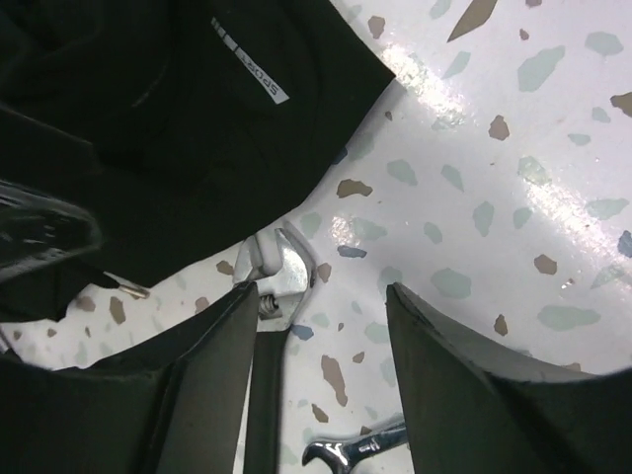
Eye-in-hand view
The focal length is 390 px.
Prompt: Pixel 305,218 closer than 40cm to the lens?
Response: Yes.

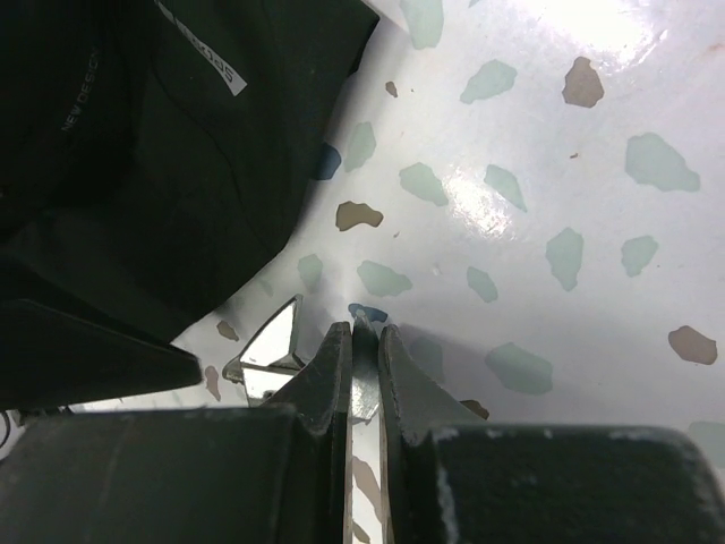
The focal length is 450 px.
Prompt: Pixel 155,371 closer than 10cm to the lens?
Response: No.

